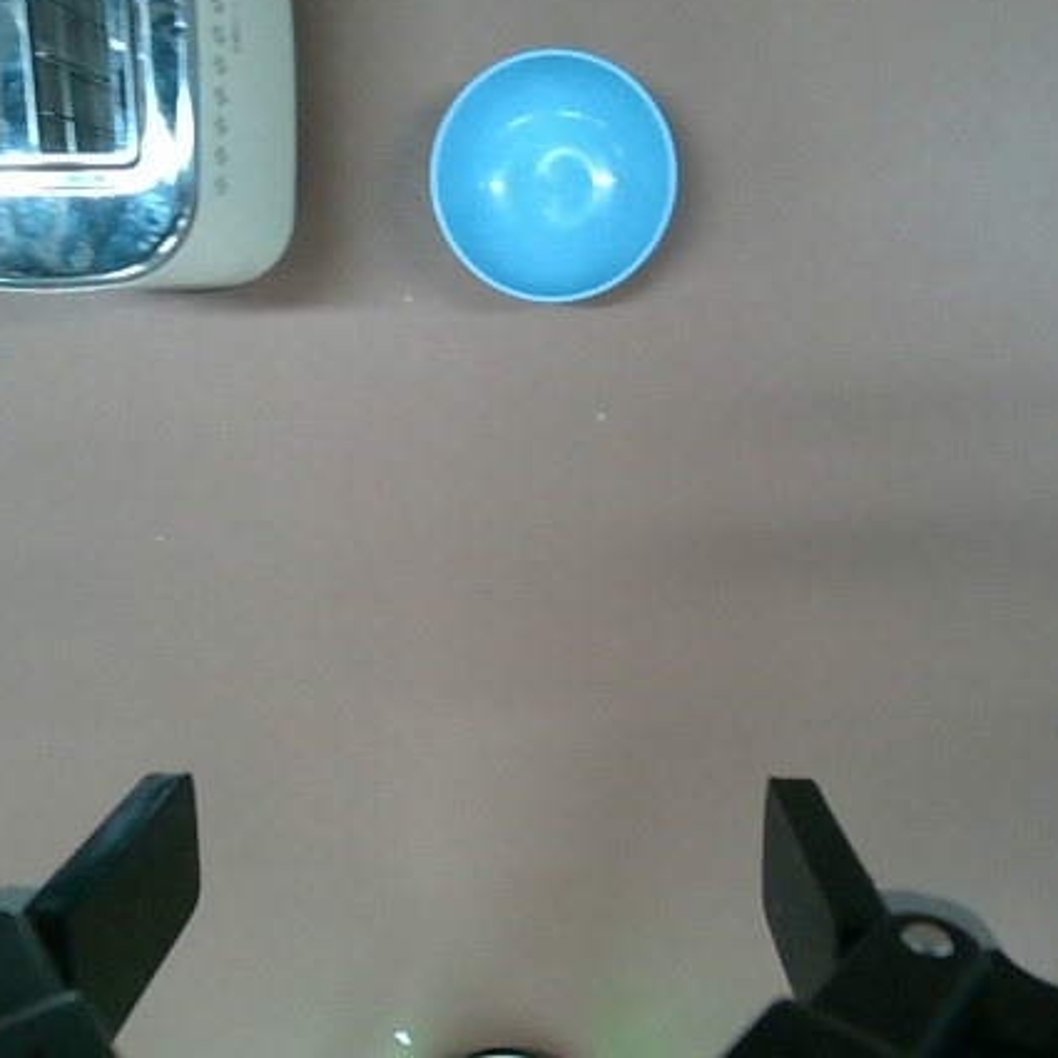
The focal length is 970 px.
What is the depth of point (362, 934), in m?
0.68
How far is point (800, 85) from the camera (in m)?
0.57
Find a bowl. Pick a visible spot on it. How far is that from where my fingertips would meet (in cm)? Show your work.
Where the fingertips would meet: at (480, 836), depth ≈ 16.4 cm
Bowl: at (551, 175), depth ≈ 56.9 cm
Forward = object depth − fingertip depth = 56.9 − 16.4 = 40.5 cm
Right of the fingertips ≈ 1.7 cm
Down from the fingertips ≈ -23.7 cm
Total distance = √(forward² + right² + down²) = √(40.5² + 1.7² + (-23.7)²) = 47.0 cm
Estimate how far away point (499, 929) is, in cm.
68.0
